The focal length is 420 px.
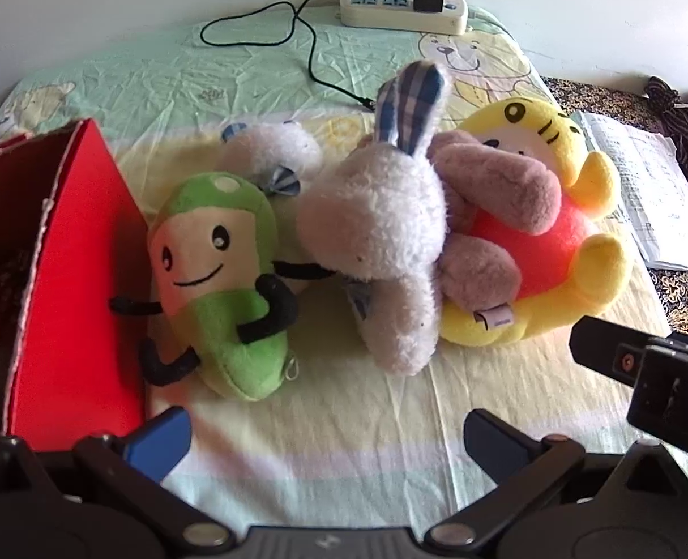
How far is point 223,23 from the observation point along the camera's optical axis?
20.10 inches

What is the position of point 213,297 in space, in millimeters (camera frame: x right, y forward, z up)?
(-66, 208, -8)

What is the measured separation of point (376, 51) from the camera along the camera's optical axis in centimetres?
45.7

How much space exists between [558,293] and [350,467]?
159 millimetres

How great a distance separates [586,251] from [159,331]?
257 mm

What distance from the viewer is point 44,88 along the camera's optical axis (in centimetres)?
46.6

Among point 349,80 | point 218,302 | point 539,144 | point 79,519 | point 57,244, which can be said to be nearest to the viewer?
point 79,519

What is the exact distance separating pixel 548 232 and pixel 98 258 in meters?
0.257

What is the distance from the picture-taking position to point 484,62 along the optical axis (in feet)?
1.476

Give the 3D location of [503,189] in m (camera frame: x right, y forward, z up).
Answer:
(0.084, 0.209, 0.048)

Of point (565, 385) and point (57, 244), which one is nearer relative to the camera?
point (57, 244)

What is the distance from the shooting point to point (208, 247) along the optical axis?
0.698ft

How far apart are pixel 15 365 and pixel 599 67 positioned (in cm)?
91.6

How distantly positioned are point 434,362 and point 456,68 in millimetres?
356

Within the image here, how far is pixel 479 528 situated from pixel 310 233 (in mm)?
164

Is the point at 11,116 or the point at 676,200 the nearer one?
the point at 11,116

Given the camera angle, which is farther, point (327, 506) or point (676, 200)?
point (676, 200)

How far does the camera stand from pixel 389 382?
25.8cm

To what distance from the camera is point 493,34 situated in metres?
0.485

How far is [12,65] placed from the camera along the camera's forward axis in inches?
18.95

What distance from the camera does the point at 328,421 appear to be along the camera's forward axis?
24.5cm

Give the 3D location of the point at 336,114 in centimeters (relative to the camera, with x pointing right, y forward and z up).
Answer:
(-0.6, 39.0, 16.1)

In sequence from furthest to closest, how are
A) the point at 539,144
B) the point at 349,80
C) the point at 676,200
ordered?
the point at 676,200, the point at 349,80, the point at 539,144
